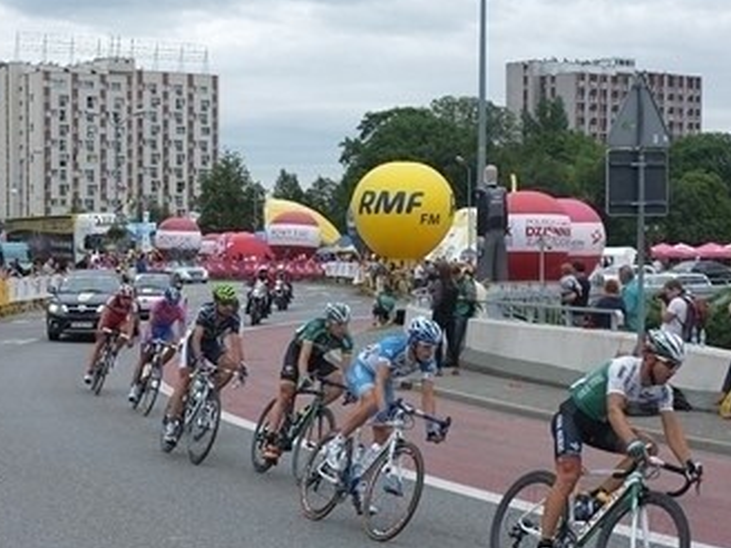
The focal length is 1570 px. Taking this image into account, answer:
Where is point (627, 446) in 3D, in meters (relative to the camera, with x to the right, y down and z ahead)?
(1.47, 0.97, 8.84)

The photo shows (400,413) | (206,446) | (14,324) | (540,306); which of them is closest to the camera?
(400,413)

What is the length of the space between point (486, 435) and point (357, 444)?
692 centimetres

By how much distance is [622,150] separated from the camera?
1809 centimetres

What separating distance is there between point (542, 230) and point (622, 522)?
40382 millimetres

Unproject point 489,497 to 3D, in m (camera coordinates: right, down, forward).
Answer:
(1.06, 1.92, 13.48)

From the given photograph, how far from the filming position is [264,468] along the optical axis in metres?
14.5

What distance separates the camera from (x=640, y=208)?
18.0 m

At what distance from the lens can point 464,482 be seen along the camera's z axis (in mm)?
14521

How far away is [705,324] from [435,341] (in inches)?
644

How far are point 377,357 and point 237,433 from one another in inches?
292

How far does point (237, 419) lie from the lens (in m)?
20.3

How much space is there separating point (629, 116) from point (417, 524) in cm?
725

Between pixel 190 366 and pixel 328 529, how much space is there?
426 centimetres

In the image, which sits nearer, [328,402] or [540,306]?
[328,402]

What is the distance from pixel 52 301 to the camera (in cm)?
3919

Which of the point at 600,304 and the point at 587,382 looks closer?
the point at 587,382

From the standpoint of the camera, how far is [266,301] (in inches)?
1960

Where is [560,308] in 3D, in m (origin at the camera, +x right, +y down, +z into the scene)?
(3.00, 0.53, 24.23)

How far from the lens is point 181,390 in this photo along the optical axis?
1592cm

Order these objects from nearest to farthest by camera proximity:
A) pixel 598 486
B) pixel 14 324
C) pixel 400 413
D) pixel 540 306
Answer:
1. pixel 598 486
2. pixel 400 413
3. pixel 540 306
4. pixel 14 324

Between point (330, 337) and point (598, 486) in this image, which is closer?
point (598, 486)

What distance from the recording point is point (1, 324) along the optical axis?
1912 inches
